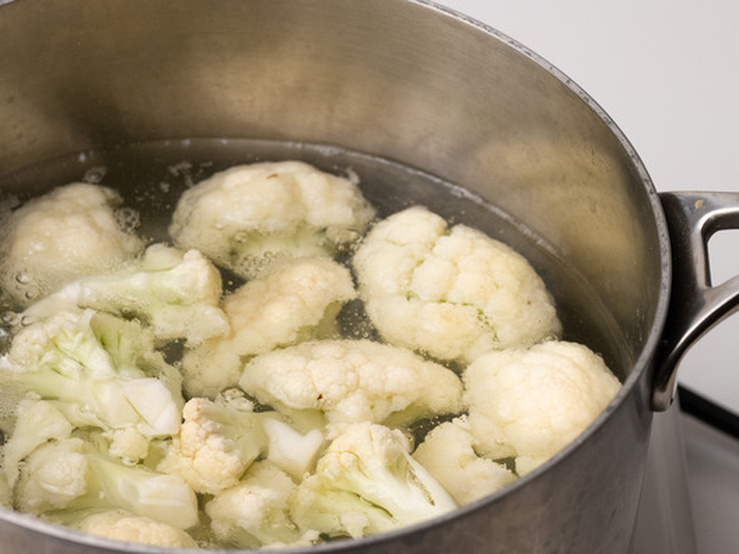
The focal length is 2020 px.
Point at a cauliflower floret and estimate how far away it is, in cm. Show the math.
Pixel: (352, 382)
Endpoints: (242, 374), (461, 391)
Apparent span = sqrt((461 - 242)**2 + (391 - 374)**2) = 220 px
True span ~ 4.9 cm
Distance from the camera = focal length * true span / apparent span = 2020 * 4.9 / 220 = 45.0 cm
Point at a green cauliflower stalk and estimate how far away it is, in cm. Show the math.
Pixel: (151, 295)
Endpoints: (27, 308), (220, 295)
Apparent span = sqrt((220 - 27)**2 + (308 - 295)**2) = 193 px
True span ~ 4.5 cm
Distance from the camera = focal length * true span / apparent span = 2020 * 4.5 / 193 = 47.1 cm
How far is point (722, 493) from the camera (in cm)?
50.5
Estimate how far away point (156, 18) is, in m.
0.51
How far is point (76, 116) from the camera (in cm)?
52.3
